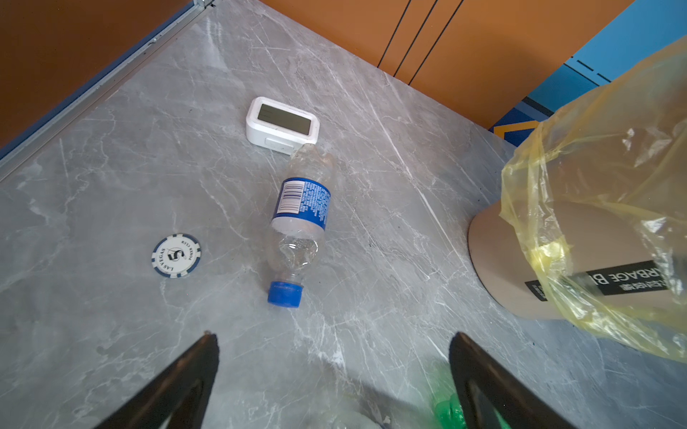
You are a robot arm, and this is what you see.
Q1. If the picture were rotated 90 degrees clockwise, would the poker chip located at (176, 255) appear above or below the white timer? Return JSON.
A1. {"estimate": "above"}

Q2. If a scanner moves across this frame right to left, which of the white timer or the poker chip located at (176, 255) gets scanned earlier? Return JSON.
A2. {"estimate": "the white timer"}

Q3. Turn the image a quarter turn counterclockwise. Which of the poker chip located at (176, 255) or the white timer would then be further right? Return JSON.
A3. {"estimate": "the poker chip"}

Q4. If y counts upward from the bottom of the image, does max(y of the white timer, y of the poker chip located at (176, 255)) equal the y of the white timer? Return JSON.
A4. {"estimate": "yes"}

